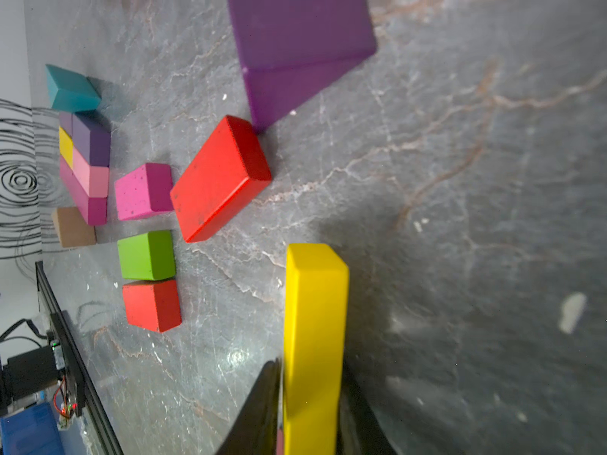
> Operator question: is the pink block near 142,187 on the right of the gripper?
no
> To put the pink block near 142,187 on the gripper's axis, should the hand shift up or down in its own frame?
up
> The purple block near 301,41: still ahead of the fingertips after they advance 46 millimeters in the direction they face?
no
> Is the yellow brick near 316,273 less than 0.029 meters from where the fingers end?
no
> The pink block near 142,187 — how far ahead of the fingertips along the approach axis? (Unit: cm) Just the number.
8.9
